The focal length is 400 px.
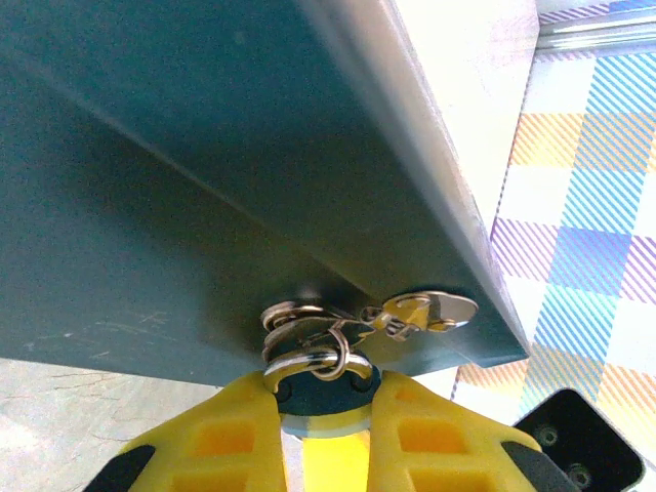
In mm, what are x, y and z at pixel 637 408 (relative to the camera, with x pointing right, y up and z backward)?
(399, -204, -505)

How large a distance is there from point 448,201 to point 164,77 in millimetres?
37

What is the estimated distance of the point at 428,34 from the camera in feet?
1.02

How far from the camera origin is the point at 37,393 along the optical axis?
0.434ft

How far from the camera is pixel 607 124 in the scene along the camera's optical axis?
0.58 meters

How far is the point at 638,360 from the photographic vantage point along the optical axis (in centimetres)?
51.3

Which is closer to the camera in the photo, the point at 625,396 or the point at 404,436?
the point at 404,436

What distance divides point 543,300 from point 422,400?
0.59 m

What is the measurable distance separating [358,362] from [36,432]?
0.12 m

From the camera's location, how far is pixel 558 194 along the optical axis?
1.976 feet

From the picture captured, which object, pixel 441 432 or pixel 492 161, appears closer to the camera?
pixel 441 432

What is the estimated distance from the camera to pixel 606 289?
1.792 ft

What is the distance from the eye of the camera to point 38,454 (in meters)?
0.14

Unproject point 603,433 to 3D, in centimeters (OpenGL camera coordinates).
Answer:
(10.6, -7.0, -15.0)

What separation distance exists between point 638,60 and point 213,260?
75.3cm

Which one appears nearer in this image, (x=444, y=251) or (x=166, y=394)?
(x=444, y=251)

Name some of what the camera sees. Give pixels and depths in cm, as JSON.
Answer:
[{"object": "padlock", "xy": [313, 361], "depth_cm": 7.6}, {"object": "tin", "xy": [204, 206], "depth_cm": 5.1}]

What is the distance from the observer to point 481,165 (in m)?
0.48
